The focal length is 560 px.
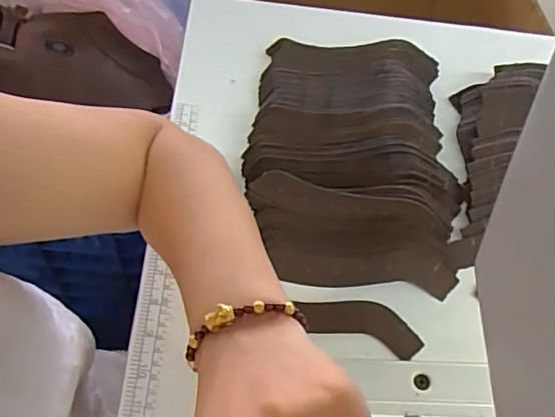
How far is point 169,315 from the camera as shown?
17.15 inches

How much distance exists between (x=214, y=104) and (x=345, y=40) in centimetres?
15.8

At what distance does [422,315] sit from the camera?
0.456 meters

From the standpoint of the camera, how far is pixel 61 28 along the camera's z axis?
0.745m

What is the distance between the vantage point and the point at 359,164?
0.484 m

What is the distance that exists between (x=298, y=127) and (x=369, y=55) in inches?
5.51

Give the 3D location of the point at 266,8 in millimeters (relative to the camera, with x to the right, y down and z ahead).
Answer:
(-12, -219, 616)

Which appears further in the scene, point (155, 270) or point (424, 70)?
point (424, 70)

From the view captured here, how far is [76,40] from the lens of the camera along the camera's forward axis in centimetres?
73.7

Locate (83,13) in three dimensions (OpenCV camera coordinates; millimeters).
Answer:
(-263, -264, 762)

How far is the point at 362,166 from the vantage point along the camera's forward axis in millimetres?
483

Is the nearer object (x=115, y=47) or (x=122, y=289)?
(x=115, y=47)

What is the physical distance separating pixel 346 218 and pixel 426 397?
0.496 feet

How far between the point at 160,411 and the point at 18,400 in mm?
114

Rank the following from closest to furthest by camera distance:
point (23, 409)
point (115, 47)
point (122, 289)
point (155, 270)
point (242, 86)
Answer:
point (23, 409) → point (155, 270) → point (242, 86) → point (115, 47) → point (122, 289)

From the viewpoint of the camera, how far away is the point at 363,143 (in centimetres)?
48.8

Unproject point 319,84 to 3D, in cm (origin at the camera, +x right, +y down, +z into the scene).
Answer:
(4.0, -11.9, 54.0)

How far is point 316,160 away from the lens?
0.487m

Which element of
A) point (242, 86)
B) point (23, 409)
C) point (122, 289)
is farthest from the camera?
point (122, 289)

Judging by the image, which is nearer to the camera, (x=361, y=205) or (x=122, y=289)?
(x=361, y=205)

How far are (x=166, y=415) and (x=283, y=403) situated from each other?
0.243m

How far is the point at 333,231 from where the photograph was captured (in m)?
0.467

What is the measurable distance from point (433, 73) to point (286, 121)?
18.4 centimetres
